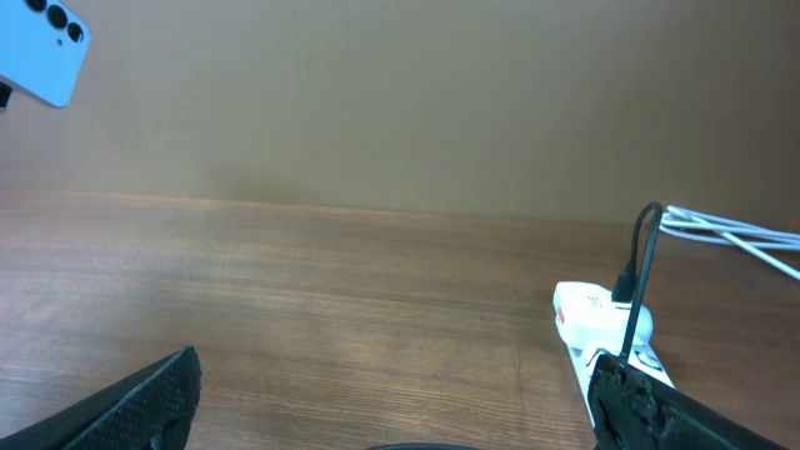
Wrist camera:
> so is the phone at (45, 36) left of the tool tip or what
Yes.
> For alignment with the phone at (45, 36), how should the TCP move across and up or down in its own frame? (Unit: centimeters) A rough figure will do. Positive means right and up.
-24, 7
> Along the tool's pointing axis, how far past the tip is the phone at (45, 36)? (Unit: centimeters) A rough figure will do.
22
